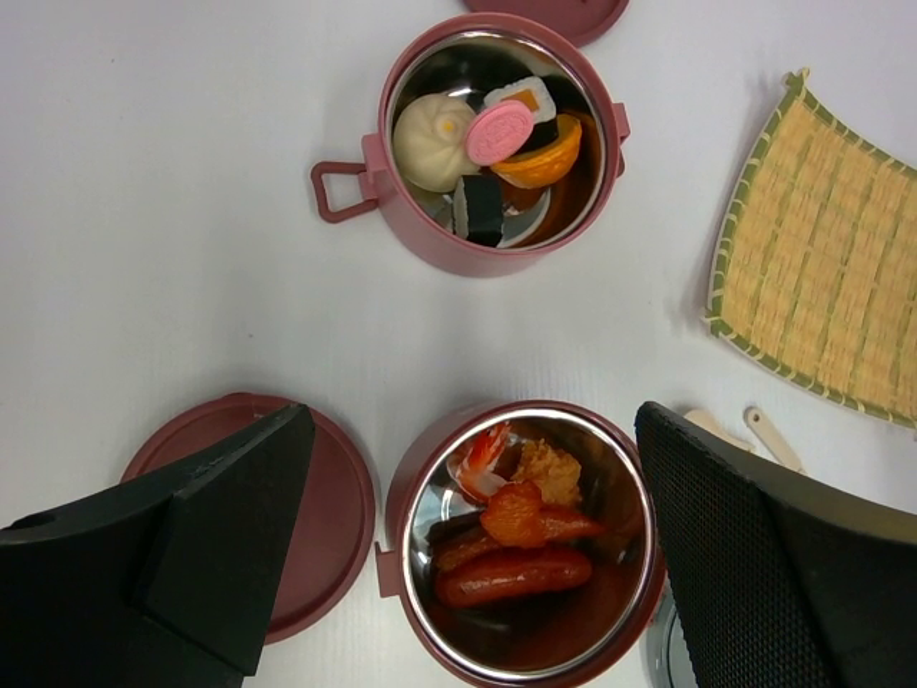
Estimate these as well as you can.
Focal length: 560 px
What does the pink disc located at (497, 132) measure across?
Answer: 4.2 centimetres
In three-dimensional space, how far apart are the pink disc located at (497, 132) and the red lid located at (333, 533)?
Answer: 26.0 centimetres
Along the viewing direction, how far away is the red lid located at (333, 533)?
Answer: 34.2 centimetres
